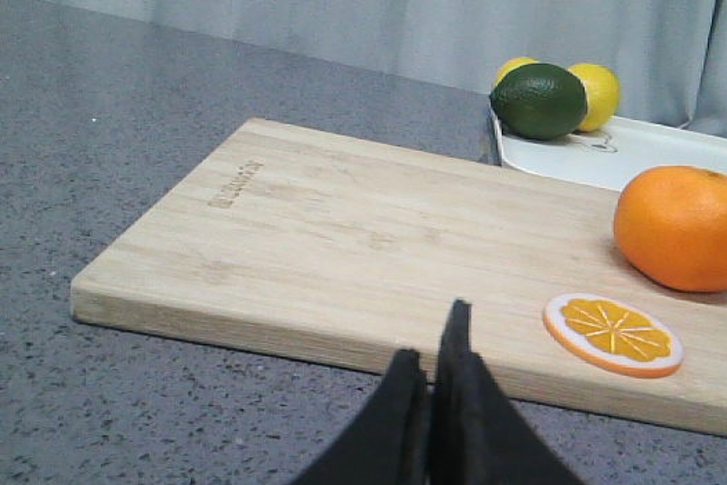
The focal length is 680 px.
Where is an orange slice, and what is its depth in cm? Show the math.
Location: (622, 339)
Endpoints: (546, 306), (680, 364)
Size in pixels = √((680 - 546)² + (364 - 306)²) = 146 px
Actual size ≈ 5.7 cm
Depth = focal length · actual size / size in pixels = 680 · 5.7 / 146 = 26.5 cm
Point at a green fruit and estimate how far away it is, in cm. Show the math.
Location: (539, 100)
Endpoints: (511, 131), (570, 72)
Size in pixels = √((570 - 511)² + (131 - 72)²) = 83 px
Actual size ≈ 7.1 cm
Depth = focal length · actual size / size in pixels = 680 · 7.1 / 83 = 58.2 cm
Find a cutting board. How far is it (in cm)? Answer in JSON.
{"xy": [308, 245], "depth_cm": 30.8}
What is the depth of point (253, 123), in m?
0.448
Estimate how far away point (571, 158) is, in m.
0.592
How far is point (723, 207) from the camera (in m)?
0.322
